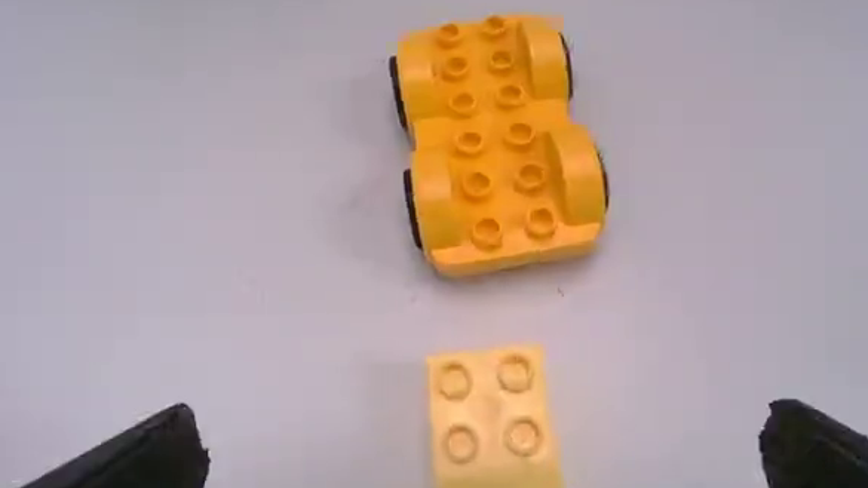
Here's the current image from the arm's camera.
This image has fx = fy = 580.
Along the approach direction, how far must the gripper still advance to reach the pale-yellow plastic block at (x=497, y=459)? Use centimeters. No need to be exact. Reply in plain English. Projected onto the approach axis, the distance from the fingertips to the pale-yellow plastic block at (x=497, y=459) comes to 3 cm.
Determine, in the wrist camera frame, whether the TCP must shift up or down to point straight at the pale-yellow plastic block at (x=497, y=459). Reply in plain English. Going by the hand-eye camera, the hand must shift toward the pale-yellow plastic block at (x=497, y=459) down.
